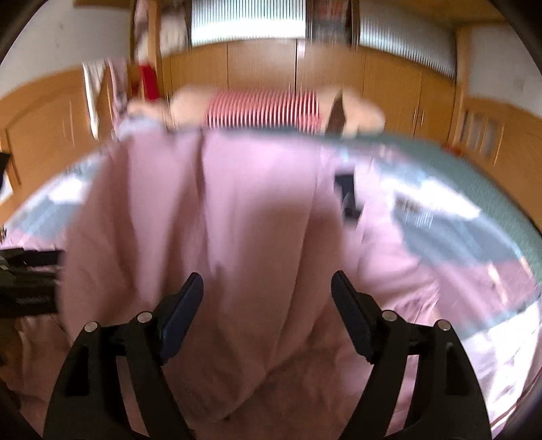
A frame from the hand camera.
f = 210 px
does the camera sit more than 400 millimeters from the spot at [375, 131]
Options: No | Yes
Yes
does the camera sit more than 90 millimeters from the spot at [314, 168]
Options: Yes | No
Yes
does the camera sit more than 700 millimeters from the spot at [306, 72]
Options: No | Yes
Yes
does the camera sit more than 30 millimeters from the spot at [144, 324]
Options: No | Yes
Yes
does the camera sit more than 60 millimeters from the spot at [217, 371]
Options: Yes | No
Yes
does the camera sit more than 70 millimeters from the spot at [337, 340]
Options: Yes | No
Yes
